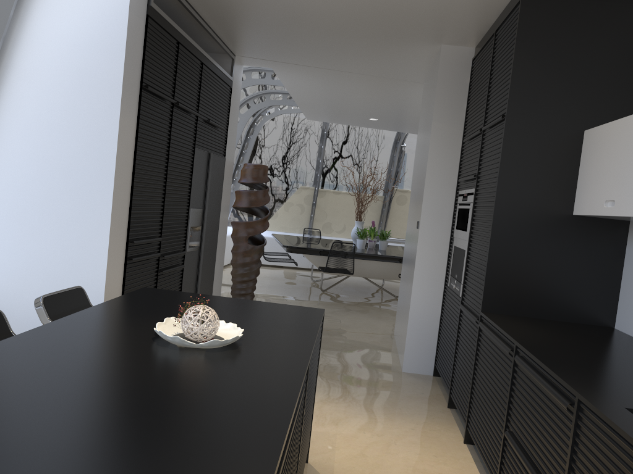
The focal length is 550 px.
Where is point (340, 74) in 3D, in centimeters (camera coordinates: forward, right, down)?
(621, 27, -185)

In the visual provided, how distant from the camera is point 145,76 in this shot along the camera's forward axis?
12.3 feet

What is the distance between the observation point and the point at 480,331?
11.3ft

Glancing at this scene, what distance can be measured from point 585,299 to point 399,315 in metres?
2.67

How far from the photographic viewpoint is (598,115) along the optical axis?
332 centimetres

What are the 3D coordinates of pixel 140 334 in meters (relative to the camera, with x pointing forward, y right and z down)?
(2.06, -0.66, 0.37)

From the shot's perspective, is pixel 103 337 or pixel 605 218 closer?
pixel 103 337

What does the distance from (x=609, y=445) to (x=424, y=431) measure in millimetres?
2029

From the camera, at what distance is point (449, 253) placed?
4.81 m

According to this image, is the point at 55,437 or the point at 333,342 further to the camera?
the point at 333,342

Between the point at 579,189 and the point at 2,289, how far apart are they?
3.71 meters

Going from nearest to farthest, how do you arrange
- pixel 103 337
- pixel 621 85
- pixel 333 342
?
pixel 103 337 → pixel 621 85 → pixel 333 342

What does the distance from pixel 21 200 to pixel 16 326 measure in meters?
0.82

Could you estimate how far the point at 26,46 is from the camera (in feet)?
11.4

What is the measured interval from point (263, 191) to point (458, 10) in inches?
138

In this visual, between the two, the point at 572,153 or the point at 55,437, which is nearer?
the point at 55,437

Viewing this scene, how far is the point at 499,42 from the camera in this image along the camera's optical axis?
380 cm

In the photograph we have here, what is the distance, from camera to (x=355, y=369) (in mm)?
4837

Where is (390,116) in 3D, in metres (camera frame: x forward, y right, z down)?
(8.65, 1.17, -1.90)

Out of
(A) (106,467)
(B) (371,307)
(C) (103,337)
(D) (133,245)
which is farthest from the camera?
(B) (371,307)

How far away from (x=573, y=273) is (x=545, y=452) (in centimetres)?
151

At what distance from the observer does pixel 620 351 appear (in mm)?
2701

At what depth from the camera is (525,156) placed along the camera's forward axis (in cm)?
337
